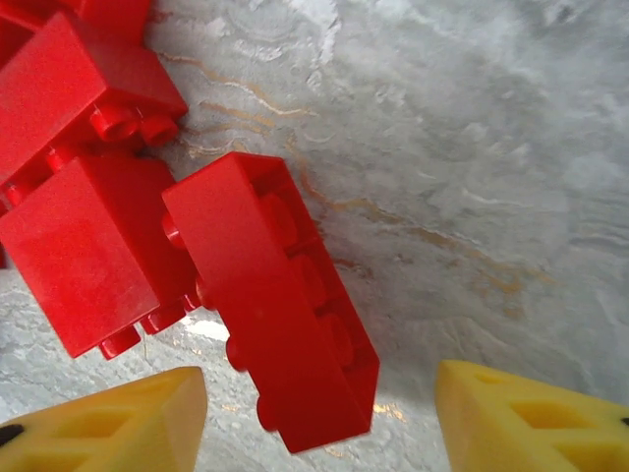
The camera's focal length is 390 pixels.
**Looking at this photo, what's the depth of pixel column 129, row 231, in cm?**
8.6 centimetres

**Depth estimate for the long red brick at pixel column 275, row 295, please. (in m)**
0.078 metres

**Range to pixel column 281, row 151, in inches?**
4.1 inches

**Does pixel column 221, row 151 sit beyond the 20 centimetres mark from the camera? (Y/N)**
N

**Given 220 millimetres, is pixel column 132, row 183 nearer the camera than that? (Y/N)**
Y

